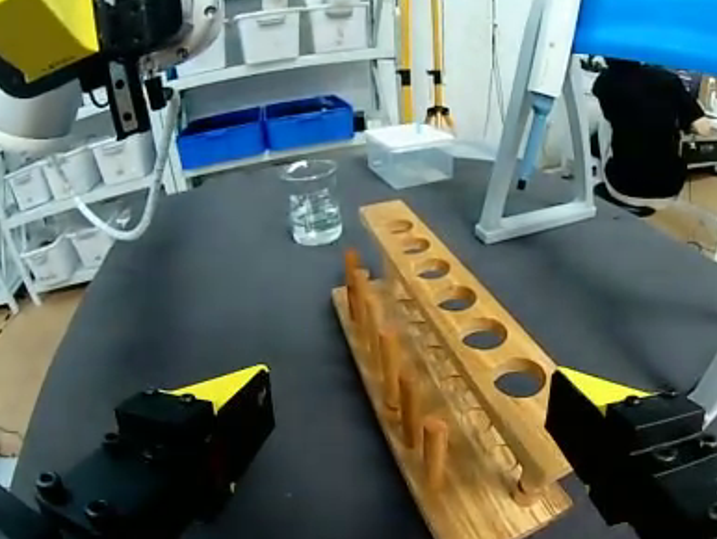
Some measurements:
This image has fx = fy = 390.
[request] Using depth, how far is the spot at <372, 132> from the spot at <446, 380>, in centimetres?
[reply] About 47.0 cm.
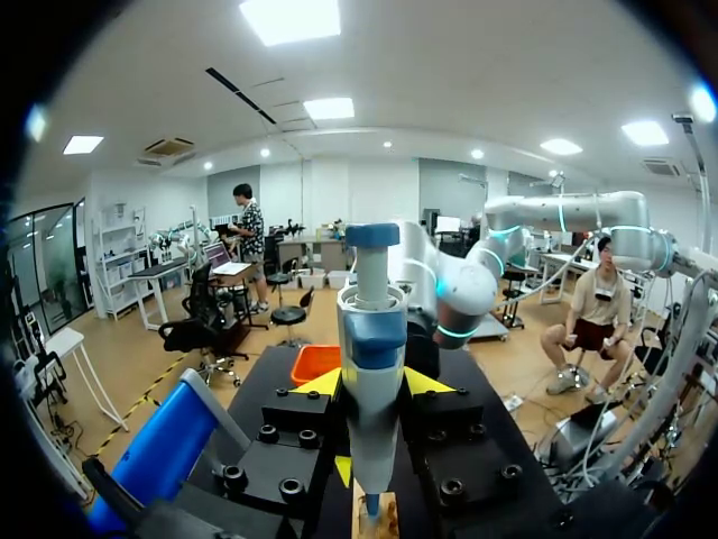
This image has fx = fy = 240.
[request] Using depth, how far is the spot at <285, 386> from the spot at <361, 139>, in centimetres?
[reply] About 409.9 cm.
